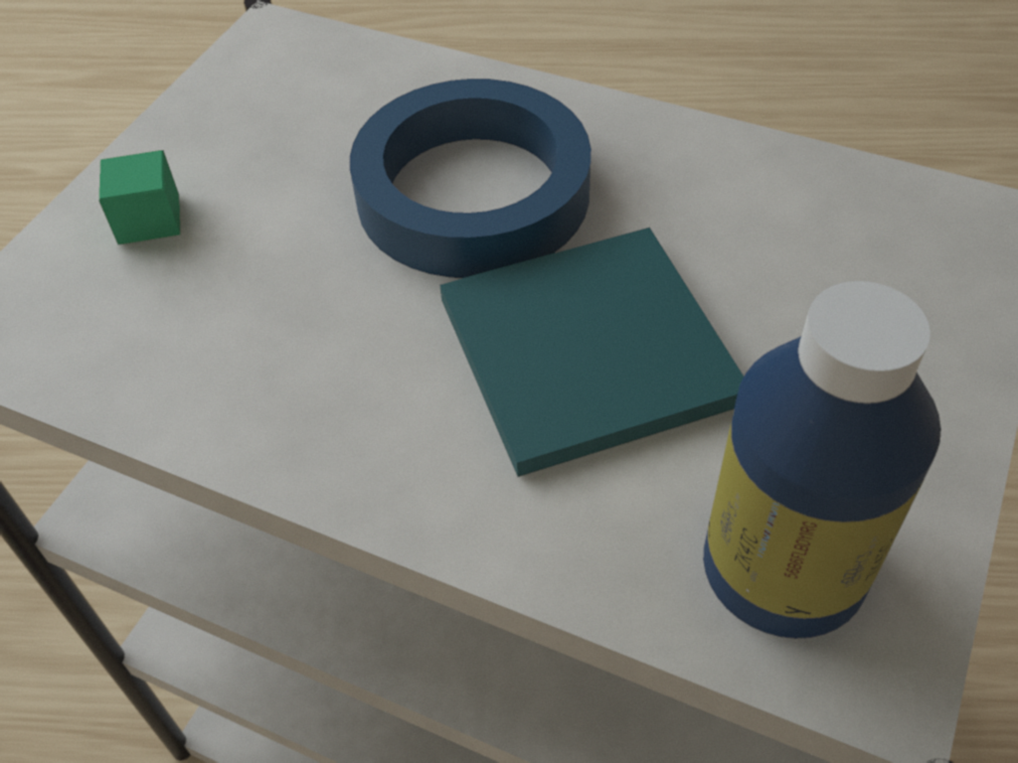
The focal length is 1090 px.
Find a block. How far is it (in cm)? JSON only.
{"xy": [139, 197], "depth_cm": 45.8}
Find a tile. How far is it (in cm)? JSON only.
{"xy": [590, 350], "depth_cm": 41.9}
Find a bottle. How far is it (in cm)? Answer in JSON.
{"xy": [822, 463], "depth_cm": 28.5}
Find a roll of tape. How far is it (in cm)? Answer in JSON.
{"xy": [462, 120], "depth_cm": 50.5}
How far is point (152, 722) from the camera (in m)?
0.728
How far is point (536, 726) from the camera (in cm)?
48.4
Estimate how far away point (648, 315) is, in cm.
42.9
